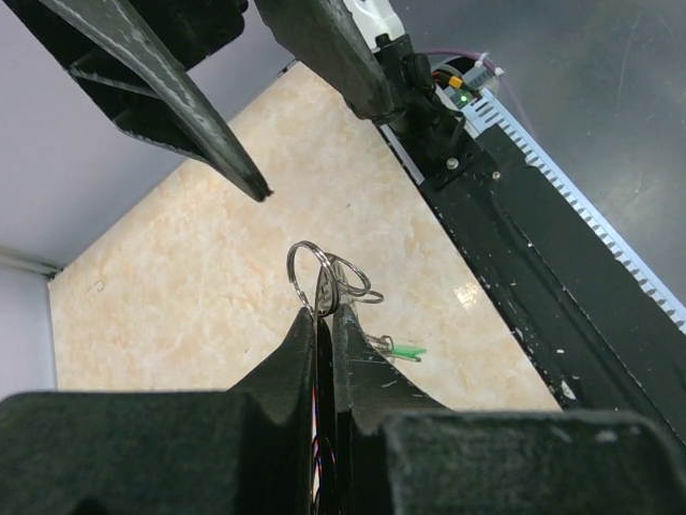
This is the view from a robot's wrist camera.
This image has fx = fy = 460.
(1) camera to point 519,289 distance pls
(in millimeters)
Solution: 473 mm
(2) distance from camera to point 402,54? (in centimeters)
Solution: 45.5 cm
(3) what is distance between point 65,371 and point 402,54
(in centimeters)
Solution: 75.8 cm
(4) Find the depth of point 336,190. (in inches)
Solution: 24.5 in
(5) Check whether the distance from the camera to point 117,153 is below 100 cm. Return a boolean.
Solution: true
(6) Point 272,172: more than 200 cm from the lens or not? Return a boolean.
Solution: false
